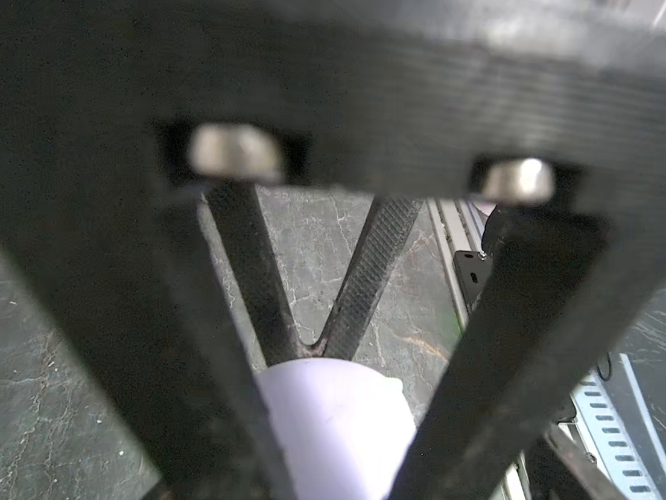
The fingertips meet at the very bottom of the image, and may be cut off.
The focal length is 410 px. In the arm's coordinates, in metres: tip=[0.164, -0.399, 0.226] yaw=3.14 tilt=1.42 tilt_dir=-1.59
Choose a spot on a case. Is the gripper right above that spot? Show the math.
Case: at (338, 435)
Going straight down, the gripper lands at: (380, 460)
Gap right in the image ≈ -0.011 m
Gap up in the image ≈ -0.004 m
Image right, in the arm's axes = (cos(yaw), sin(yaw)) = (cos(3.14), sin(3.14)) = (-1.000, 0.002)
Image up, in the arm's axes = (-sin(yaw), cos(yaw)) = (-0.002, -1.000)
Move = gap right × image right + gap up × image up = -0.011 × (-1.000, 0.002) + (-0.004) × (-0.002, -1.000) = (0.011, 0.004) m
Goal = tip + move = (0.164, -0.399) + (0.011, 0.004) = (0.175, -0.395) m
Length of the move = √(0.011² + 0.004²) = 0.012 m
Lined up (within 0.02 m)? 0.012 < 0.02, so yes
